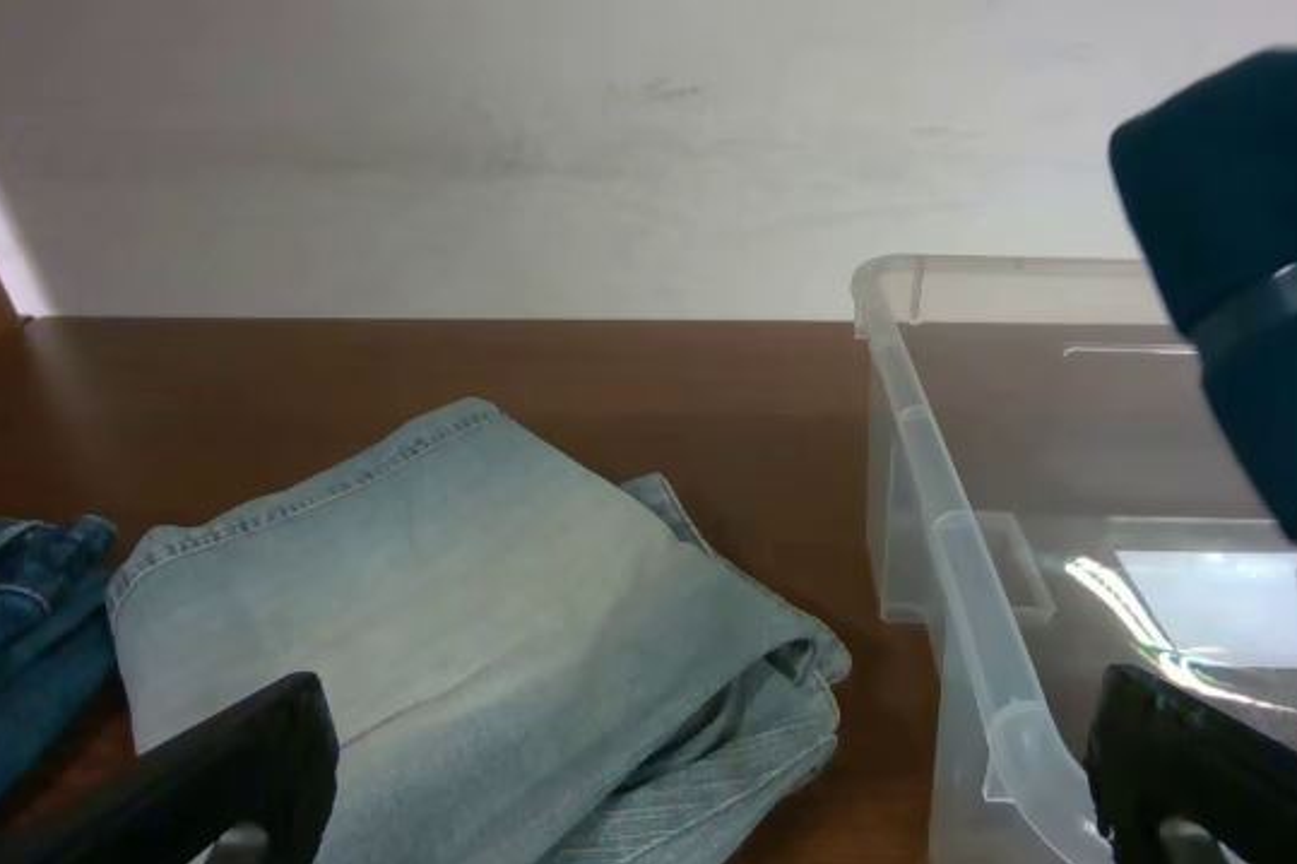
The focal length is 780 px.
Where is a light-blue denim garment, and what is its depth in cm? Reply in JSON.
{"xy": [585, 713], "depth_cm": 24.6}
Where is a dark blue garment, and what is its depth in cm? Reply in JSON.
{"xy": [30, 646], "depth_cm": 27.9}
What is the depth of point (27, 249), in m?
0.589
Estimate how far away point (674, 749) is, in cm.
23.2
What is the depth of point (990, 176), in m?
0.562
